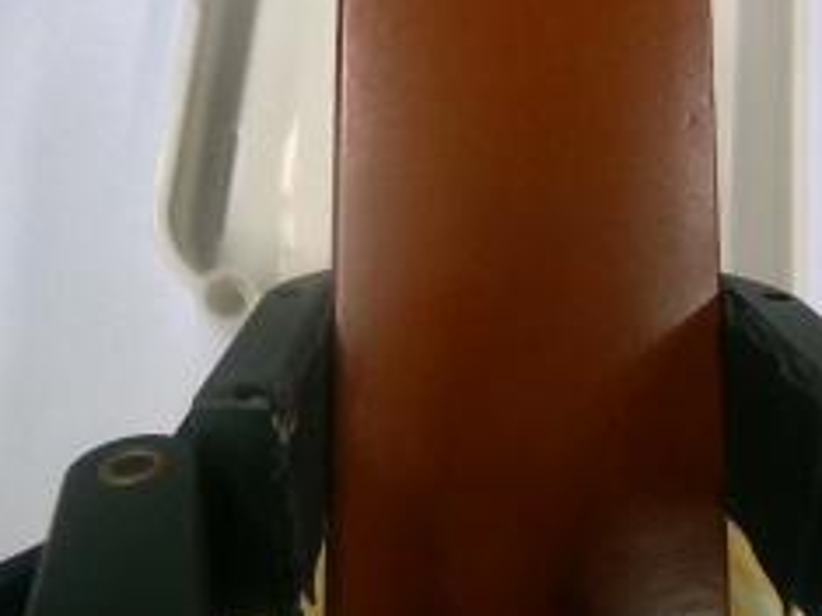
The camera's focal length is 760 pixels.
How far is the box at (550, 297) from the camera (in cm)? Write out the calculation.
Physical size ~ 4.1 cm
Edge pixels: (337, 297), (718, 297)
Size in the image = 718 - 337 = 381 px
Distance = focal length * physical size / size in the image = 760 * 4.1 / 381 = 8.2 cm
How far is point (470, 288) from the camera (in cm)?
8.0
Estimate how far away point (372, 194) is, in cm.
8.1
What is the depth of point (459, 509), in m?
0.078
